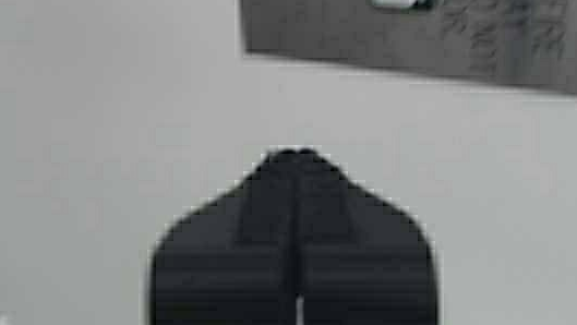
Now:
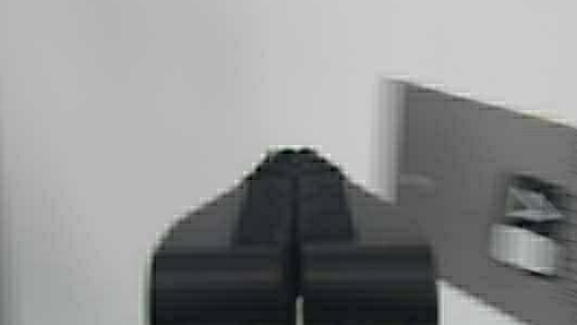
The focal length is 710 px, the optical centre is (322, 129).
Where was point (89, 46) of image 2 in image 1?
out of view
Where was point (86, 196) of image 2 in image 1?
out of view
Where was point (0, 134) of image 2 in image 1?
out of view
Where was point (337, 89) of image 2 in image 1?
out of view
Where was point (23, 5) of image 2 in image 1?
out of view
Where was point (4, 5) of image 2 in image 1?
out of view
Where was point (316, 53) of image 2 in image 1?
out of view
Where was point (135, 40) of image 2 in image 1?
out of view
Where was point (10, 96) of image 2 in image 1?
out of view
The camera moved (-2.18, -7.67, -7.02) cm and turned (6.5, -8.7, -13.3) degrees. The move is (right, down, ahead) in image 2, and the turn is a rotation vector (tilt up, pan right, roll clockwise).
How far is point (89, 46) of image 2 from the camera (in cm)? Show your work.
Same point in image 1: out of view, so can't triangulate
Estimated depth ~ 63.0 cm
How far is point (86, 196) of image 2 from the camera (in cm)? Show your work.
Same point in image 1: out of view, so can't triangulate
Estimated depth ~ 68.5 cm
